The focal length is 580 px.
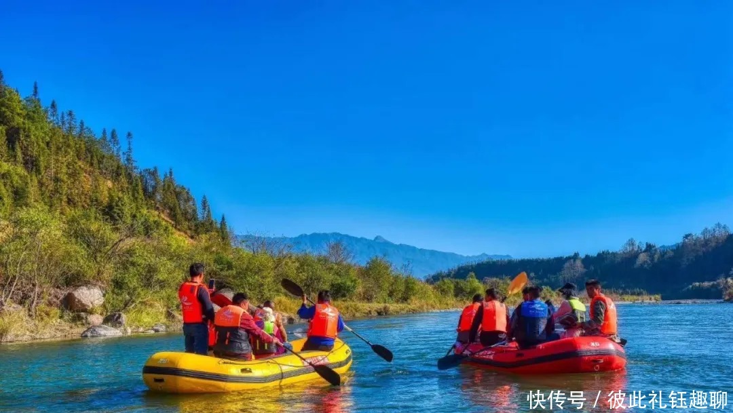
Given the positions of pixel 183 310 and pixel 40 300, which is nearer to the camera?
pixel 183 310

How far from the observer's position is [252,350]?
35.8 feet

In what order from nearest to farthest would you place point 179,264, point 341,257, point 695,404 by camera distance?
point 695,404 < point 179,264 < point 341,257

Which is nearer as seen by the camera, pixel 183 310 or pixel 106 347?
pixel 183 310

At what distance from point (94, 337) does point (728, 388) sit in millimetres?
21002

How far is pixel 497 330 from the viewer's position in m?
13.3

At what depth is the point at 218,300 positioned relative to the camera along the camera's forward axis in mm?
11438

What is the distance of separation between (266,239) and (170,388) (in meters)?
39.8

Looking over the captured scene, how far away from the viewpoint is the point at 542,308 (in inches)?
473

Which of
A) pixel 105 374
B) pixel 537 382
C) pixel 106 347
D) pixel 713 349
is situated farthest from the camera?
pixel 106 347

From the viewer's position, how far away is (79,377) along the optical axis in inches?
499

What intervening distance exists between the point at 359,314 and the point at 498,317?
29.0 m

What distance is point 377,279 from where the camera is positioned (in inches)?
2095

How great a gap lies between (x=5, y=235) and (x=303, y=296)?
663 inches

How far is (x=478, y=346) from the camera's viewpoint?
44.1 feet

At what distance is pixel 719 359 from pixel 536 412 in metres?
7.78

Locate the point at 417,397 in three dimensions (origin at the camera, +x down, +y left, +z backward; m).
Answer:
(3.38, -0.90, -10.25)

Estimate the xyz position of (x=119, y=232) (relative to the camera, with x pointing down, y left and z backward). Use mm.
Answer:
(1432, 13740, -32250)

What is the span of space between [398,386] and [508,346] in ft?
8.78

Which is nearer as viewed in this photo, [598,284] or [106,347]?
[598,284]

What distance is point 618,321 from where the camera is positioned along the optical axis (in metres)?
30.8

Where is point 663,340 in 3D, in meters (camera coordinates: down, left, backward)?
(4.32, -9.59, -18.75)

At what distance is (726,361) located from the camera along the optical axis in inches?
529
